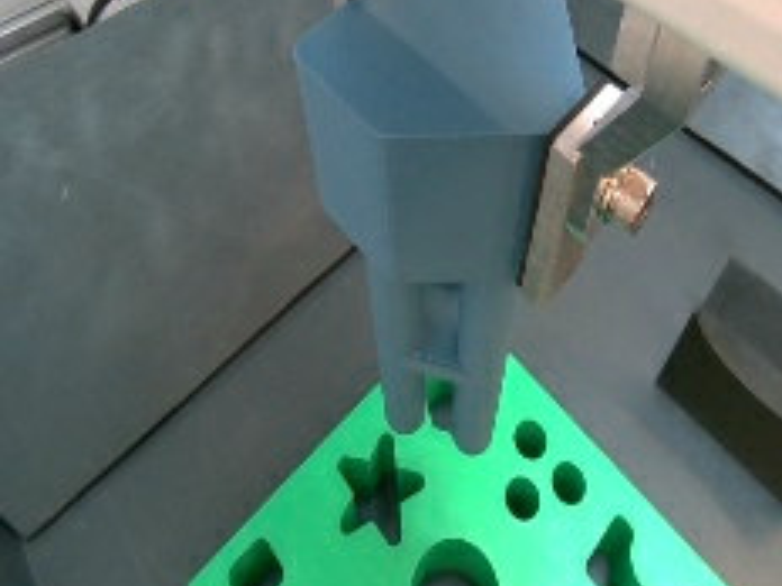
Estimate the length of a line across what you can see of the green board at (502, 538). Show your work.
Actual size ≈ 27.1 cm
Opposite edges: (234, 538), (679, 538)
Size in pixels = 679 - 234 = 445 px
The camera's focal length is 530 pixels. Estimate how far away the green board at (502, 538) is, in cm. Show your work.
Distance from the camera = focal length * actual size / size in pixels = 530 * 27.1 / 445 = 32.3 cm
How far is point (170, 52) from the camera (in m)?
0.390
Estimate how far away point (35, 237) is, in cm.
35.1
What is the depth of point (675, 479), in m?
0.392
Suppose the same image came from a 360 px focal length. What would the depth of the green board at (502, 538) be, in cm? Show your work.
Distance from the camera = focal length * actual size / size in pixels = 360 * 27.1 / 445 = 21.9 cm
